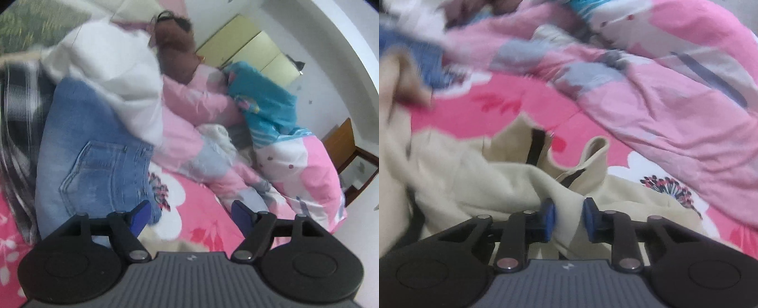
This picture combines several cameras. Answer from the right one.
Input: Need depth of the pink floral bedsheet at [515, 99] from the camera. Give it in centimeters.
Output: 47.3
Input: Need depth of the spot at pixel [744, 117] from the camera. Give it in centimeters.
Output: 33.9
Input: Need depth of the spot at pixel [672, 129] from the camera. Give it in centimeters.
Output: 41.7
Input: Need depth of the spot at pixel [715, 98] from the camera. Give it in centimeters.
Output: 38.2
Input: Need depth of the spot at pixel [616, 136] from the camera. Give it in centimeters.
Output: 42.1
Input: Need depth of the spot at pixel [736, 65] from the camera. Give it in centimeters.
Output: 36.9
